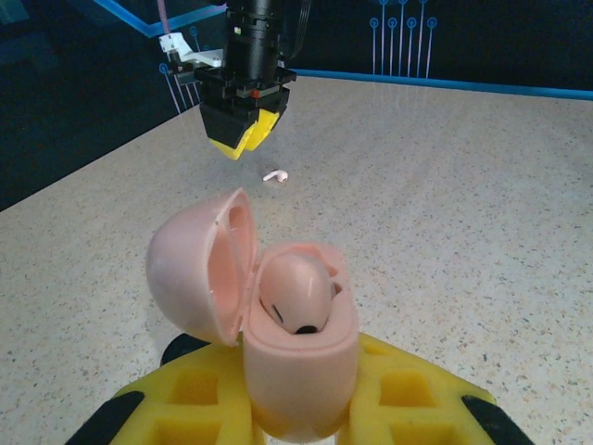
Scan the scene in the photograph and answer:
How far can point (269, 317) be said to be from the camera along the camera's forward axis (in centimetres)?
5.9

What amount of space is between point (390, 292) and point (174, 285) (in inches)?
10.77

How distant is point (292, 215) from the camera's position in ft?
1.33

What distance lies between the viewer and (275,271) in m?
0.06

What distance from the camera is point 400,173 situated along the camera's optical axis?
0.44 metres

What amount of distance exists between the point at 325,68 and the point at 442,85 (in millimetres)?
265

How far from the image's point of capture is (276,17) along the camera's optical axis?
0.33 m

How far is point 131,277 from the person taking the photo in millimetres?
362

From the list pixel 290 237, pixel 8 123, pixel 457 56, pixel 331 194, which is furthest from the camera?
pixel 457 56

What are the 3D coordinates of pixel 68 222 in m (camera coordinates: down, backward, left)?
(0.000, -0.457, 0.292)

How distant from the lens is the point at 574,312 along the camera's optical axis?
266 millimetres

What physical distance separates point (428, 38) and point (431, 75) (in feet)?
0.22

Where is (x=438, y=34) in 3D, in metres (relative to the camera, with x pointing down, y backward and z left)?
(-0.331, -0.633, -0.252)

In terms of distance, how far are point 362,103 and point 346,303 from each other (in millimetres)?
605

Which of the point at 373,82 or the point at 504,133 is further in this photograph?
the point at 373,82

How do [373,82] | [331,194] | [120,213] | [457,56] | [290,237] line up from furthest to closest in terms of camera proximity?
[373,82] > [457,56] > [120,213] > [331,194] > [290,237]

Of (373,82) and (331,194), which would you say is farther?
(373,82)

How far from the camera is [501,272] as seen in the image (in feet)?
1.00

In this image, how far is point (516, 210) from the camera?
0.36 m

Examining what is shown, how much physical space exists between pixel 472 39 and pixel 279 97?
0.42m

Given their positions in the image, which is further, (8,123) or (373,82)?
(373,82)

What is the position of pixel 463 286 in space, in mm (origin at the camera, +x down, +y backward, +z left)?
(54, -298, -139)

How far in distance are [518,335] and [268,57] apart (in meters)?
0.32
